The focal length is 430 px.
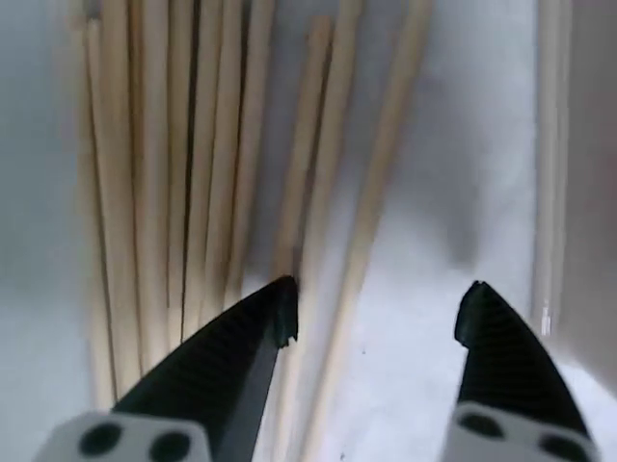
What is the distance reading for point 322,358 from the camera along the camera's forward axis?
151 mm

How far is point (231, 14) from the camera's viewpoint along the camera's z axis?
11.6cm

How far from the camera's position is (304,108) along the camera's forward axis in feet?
0.41

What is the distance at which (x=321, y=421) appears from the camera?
0.520ft

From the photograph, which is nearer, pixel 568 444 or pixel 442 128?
pixel 568 444

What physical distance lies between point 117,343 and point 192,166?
6.7 cm

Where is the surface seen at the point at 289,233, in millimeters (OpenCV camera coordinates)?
(-9, 1, 136)

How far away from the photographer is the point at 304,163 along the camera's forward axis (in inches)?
5.11

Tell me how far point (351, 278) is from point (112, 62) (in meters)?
0.09

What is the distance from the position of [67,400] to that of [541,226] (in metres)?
0.17

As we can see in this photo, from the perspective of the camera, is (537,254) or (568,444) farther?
(537,254)

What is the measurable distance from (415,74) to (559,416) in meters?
0.09

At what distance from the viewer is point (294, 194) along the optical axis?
133 millimetres

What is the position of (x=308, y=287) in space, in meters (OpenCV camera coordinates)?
(-0.003, 0.018, 0.142)

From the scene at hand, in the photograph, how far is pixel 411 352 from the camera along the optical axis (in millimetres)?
152

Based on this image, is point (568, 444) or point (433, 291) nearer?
point (568, 444)

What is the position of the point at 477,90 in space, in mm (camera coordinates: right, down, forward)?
(47, -41, 126)

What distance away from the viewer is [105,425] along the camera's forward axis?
0.250 feet

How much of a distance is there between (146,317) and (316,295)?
2.24 inches

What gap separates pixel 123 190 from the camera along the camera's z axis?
5.15 inches

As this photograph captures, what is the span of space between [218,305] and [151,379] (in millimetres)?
53
